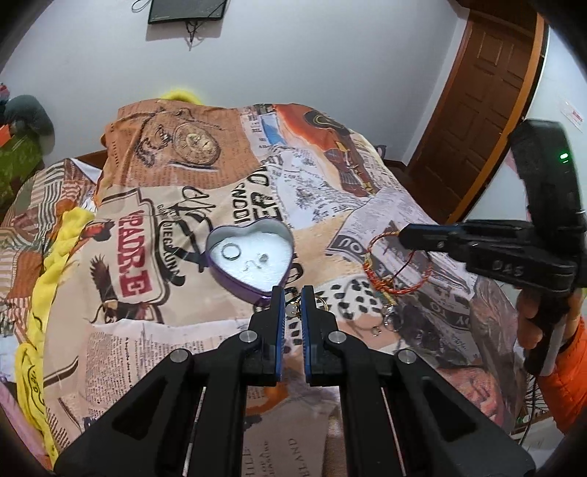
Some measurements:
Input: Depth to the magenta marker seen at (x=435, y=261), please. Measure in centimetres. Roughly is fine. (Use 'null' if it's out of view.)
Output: null
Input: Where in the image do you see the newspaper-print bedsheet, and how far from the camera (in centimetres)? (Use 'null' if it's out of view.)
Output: (x=147, y=330), 17 cm
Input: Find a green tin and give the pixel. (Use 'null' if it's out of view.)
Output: null
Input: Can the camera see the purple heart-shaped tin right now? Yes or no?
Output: yes
